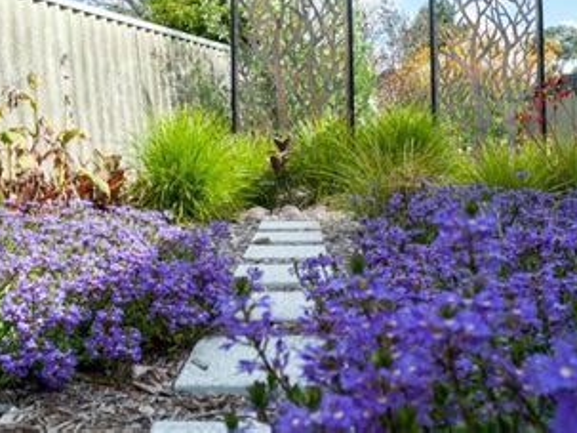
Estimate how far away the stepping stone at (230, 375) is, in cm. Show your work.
Endpoints: (174, 388), (318, 342)
Physical size ≈ 41.1 cm
Size in the image = sqrt((318 - 174)^2 + (388 - 342)^2) = 151 px
Focal length ≈ 810 px
Distance = focal length * physical size / size in the image = 810 * 41.1 / 151 = 220.5 cm
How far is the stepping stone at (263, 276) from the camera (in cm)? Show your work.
Endpoints: (236, 276), (298, 276)
Physical size ≈ 24.9 cm
Size in the image = 298 - 236 = 62 px
Distance = focal length * physical size / size in the image = 810 * 24.9 / 62 = 325.3 cm
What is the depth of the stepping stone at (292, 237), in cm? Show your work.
Endpoints: (253, 237), (323, 236)
Physical size ≈ 37.4 cm
Size in the image = sqrt((323 - 253)^2 + (237 - 236)^2) = 70 px
Distance = focal length * physical size / size in the image = 810 * 37.4 / 70 = 432.8 cm
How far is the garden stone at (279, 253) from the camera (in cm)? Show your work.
Endpoints: (244, 252), (325, 252)
Physical size ≈ 38.5 cm
Size in the image = 325 - 244 = 81 px
Distance = focal length * physical size / size in the image = 810 * 38.5 / 81 = 385.0 cm
